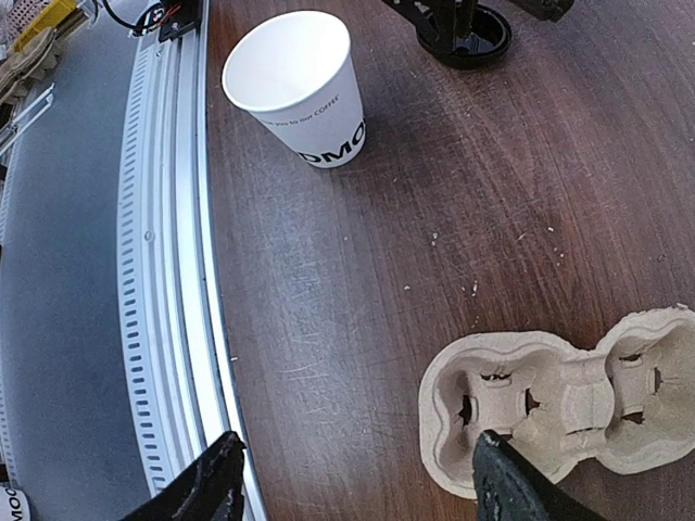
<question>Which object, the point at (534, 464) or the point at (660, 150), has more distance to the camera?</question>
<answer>the point at (660, 150)</answer>
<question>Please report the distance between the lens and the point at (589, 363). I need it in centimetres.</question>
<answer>19.3 centimeters</answer>
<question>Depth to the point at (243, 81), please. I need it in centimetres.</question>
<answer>21.1 centimeters</answer>
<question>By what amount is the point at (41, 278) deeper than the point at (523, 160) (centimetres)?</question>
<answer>10.5 centimeters</answer>
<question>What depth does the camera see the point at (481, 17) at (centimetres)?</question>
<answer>28.9 centimeters</answer>
